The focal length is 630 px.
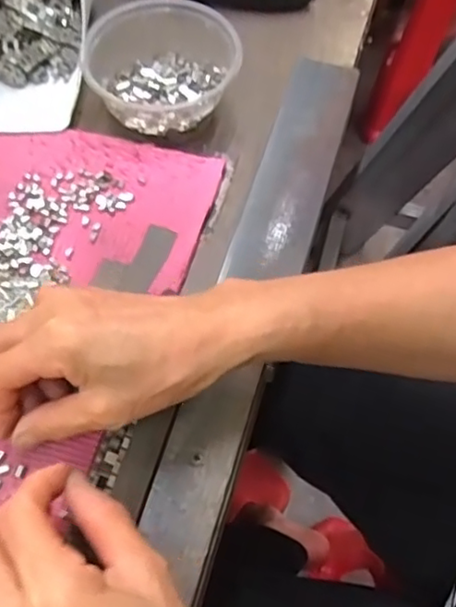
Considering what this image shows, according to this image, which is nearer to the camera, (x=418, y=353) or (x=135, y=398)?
(x=135, y=398)

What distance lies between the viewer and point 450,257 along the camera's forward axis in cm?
34.3

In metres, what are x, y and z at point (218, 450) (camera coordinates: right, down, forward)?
(-0.006, 0.083, 0.350)

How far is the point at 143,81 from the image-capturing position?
468 millimetres

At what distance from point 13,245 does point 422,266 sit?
9.68 inches

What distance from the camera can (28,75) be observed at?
0.47 m

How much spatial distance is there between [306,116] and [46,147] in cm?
18.6

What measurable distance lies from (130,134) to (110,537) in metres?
0.29

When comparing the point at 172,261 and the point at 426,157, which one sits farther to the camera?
the point at 426,157

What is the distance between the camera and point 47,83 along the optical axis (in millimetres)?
469

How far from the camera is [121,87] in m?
0.46

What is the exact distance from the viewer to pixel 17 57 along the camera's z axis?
0.47 metres

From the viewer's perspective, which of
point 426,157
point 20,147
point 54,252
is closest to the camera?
point 54,252

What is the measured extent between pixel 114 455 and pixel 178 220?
0.530 ft

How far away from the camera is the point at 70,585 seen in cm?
22.8

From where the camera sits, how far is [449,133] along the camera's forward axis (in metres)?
0.85

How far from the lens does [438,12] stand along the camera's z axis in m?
1.27

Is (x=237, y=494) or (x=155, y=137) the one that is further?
(x=237, y=494)

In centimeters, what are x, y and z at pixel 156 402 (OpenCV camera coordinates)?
(-3.4, 4.8, 29.9)

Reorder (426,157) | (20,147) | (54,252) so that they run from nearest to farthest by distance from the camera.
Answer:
(54,252)
(20,147)
(426,157)

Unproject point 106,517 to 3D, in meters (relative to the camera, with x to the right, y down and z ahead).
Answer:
(-0.054, 0.095, 0.274)

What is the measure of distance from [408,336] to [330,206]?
0.85 meters

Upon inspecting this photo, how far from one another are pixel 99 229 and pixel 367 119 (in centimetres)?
127.5
